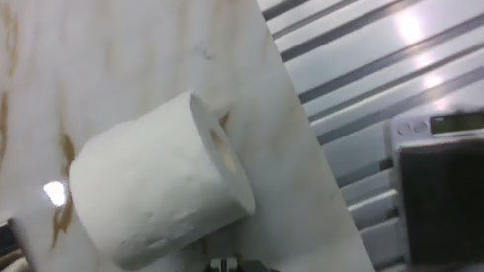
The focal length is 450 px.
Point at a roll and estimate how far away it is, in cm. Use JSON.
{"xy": [160, 184], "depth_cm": 30.9}
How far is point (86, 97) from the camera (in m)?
0.422
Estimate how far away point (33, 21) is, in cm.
42.8
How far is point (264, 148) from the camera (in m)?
0.397
